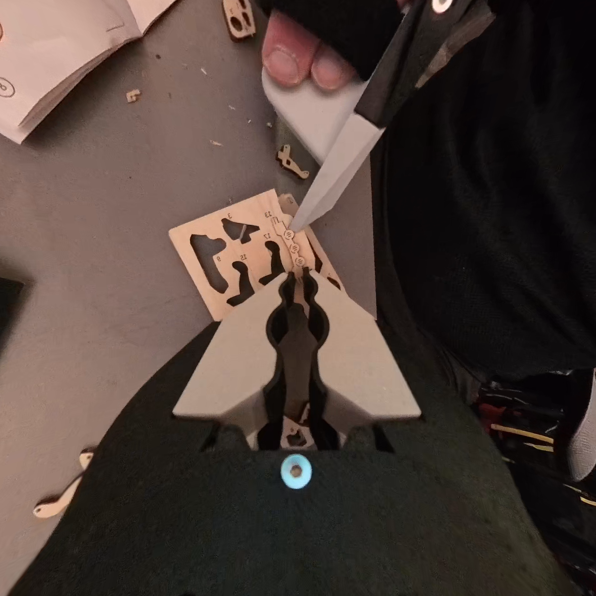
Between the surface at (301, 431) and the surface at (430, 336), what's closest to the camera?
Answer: the surface at (301, 431)
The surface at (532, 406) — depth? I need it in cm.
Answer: 117 centimeters
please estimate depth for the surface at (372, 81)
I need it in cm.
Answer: 10 centimeters
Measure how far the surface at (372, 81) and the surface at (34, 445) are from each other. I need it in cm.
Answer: 20 centimeters
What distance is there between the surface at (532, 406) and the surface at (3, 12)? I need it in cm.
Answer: 172 centimeters
